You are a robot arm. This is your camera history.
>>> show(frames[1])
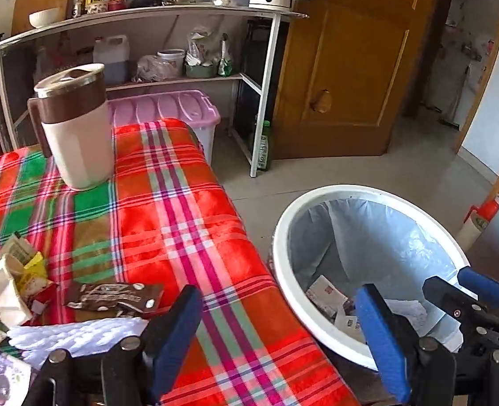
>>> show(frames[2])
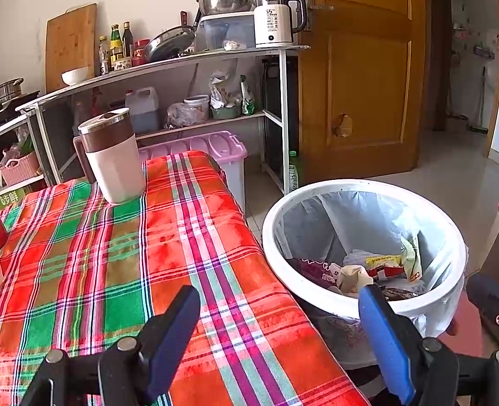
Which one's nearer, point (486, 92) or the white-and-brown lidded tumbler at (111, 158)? the white-and-brown lidded tumbler at (111, 158)
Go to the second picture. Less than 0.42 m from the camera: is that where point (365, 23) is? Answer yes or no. no
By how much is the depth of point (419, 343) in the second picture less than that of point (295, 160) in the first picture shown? 1.31 m
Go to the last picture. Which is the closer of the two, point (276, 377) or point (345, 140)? point (276, 377)
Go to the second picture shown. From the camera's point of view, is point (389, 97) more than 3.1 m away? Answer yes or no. no
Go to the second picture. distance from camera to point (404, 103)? 1.26 m
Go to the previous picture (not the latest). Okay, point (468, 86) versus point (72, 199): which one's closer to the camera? point (72, 199)
